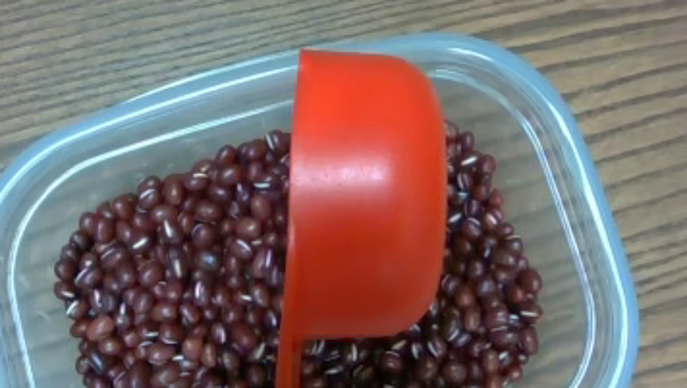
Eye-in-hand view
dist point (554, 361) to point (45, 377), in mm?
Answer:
132 millimeters.
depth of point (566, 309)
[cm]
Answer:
17.1 centimeters.
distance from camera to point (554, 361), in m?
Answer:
0.169 meters.
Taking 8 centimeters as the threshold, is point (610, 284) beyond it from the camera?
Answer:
Yes.
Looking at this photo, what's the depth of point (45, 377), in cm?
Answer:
15.0 centimeters.
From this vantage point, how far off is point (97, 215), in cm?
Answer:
17.0 centimeters.
